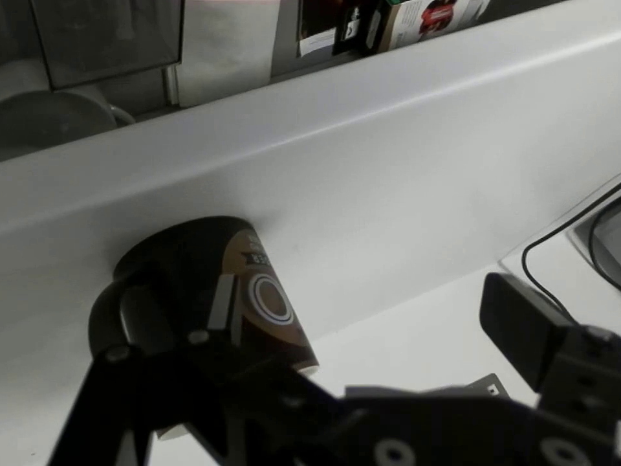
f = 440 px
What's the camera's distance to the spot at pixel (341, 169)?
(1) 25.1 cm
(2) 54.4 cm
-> (1)
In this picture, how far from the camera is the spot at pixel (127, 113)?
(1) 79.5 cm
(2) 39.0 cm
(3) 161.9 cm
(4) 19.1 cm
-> (2)
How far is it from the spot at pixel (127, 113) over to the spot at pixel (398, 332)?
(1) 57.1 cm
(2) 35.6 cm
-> (1)
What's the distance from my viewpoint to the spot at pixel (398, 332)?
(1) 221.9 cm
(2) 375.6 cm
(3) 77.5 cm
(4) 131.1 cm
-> (3)
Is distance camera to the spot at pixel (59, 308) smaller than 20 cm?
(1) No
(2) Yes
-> (1)
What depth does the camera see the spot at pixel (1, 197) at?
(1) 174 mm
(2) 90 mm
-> (1)
